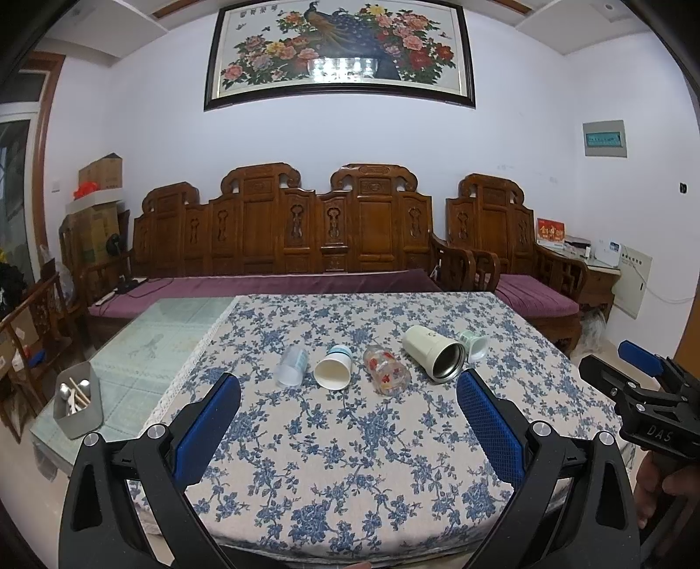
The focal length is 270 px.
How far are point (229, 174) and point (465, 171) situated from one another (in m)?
1.533

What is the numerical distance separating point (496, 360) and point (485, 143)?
5.149 ft

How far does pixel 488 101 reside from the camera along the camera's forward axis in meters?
1.315

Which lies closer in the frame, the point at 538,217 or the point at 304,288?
the point at 304,288

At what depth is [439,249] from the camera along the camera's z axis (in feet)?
4.589

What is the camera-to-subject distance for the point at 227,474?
0.306 m

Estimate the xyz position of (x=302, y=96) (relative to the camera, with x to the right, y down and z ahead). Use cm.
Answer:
(-29.9, -126.3, 133.0)

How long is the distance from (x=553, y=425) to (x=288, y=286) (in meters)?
1.264

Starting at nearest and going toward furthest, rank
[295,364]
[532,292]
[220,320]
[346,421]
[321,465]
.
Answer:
[321,465] → [346,421] → [295,364] → [220,320] → [532,292]

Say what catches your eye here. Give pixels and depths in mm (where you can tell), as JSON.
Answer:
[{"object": "small green-white cup", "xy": [474, 344], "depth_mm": 582}, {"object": "bare glass tabletop", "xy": [145, 350]}, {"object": "carved wooden sofa", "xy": [306, 245], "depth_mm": 1572}, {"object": "grey utensil holder", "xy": [79, 405]}, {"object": "cream steel tumbler", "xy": [433, 355], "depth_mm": 490}, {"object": "blue-flowered tablecloth", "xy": [350, 460], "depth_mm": 351}]

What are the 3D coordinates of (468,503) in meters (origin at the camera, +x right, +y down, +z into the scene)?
(0.164, 0.284, 0.262)

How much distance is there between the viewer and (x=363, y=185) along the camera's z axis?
1.514 m

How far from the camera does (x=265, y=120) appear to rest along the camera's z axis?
137.8cm

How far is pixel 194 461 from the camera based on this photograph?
0.211 ft

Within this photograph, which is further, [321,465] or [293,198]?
[293,198]

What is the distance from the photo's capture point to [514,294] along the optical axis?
3.819ft

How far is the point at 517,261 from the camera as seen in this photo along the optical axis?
1.574 metres

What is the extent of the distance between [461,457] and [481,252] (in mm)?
993
